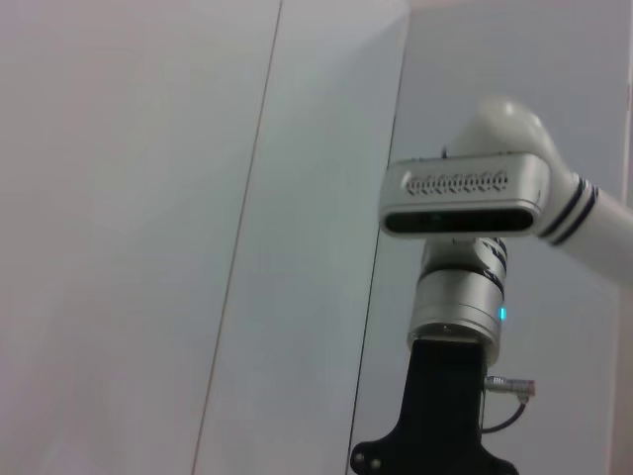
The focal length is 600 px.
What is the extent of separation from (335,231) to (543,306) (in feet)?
1.114

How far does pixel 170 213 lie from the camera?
63.9 cm

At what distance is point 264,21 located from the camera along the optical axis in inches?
30.53

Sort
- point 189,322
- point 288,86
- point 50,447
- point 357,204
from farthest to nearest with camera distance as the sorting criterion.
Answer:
point 357,204 → point 288,86 → point 189,322 → point 50,447

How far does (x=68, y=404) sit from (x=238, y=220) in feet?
0.963

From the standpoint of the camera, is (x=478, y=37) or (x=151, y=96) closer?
(x=151, y=96)

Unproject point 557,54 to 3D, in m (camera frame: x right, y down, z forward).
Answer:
(0.421, -0.317, 1.036)

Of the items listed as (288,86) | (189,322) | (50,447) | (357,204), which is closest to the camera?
(50,447)

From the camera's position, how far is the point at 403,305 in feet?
3.421

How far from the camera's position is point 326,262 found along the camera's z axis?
0.938 m

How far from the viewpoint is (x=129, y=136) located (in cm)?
58.8

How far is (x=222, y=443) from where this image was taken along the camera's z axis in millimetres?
730

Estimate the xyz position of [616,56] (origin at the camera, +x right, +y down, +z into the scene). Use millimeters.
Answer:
(500, -300, 993)

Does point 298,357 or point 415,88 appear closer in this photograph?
point 298,357

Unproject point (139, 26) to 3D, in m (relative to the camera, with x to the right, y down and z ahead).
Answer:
(-0.167, -0.210, 0.596)

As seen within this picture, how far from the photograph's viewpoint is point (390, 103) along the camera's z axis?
112.2cm

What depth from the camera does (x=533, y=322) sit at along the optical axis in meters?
0.935

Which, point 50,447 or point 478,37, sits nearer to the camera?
point 50,447

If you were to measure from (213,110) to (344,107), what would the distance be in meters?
0.332

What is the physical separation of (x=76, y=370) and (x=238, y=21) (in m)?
0.440

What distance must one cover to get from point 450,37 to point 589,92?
27.7 centimetres

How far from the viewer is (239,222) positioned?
74.4cm

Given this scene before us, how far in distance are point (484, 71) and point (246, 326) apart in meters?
0.654
